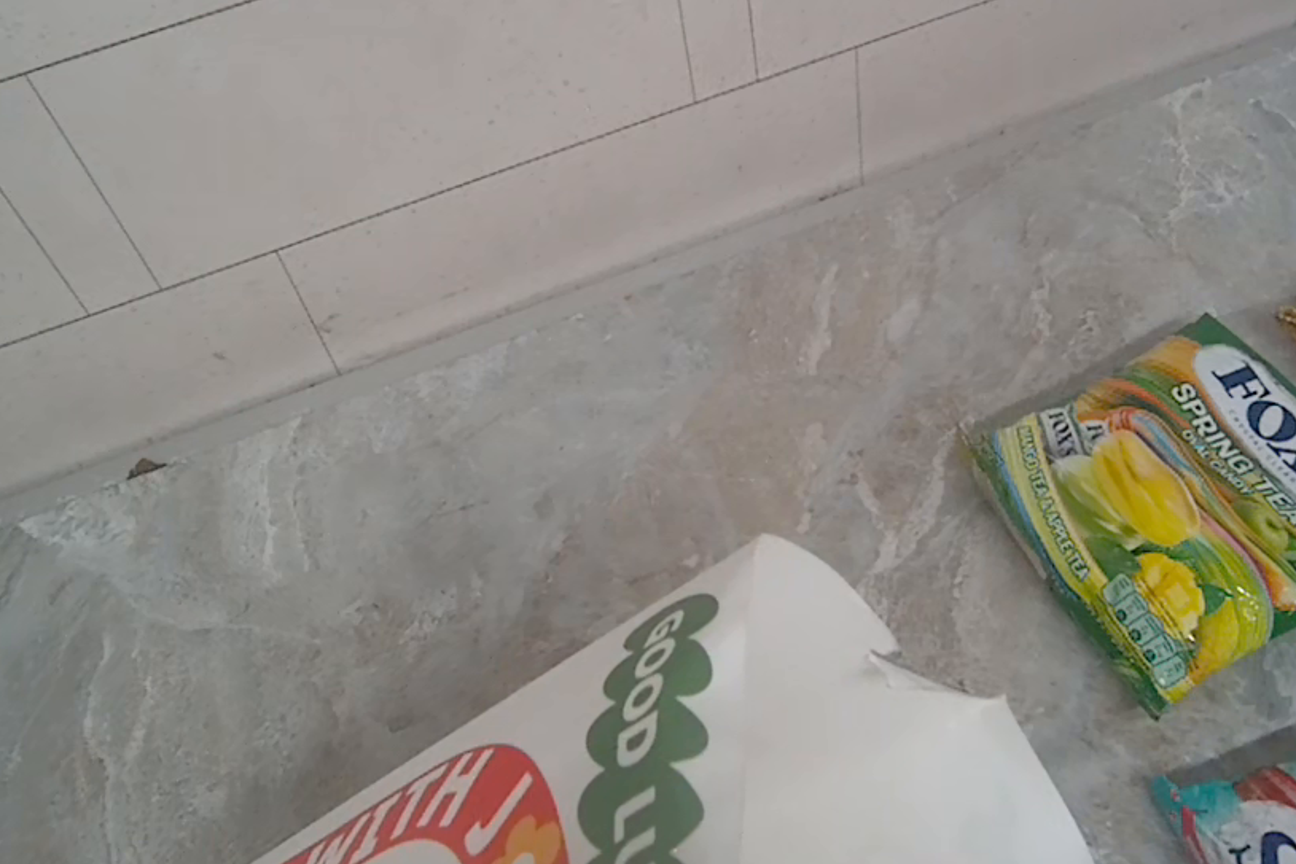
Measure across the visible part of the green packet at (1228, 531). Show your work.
Physical span ≈ 12.1 cm
Endpoints: (1141, 354), (1279, 632)
Apparent span = √((1279 - 1141)² + (632 - 354)²) = 310 px
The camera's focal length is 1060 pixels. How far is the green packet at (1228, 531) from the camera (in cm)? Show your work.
Distance from the camera = focal length × physical span / apparent span = 1060 × 12.1 / 310 = 41.4 cm
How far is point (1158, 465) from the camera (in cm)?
43.6
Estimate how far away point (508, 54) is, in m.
0.533
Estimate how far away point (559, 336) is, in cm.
58.2
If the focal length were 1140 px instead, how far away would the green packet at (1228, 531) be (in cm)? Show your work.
Distance from the camera = focal length × physical span / apparent span = 1140 × 12.1 / 310 = 44.5 cm
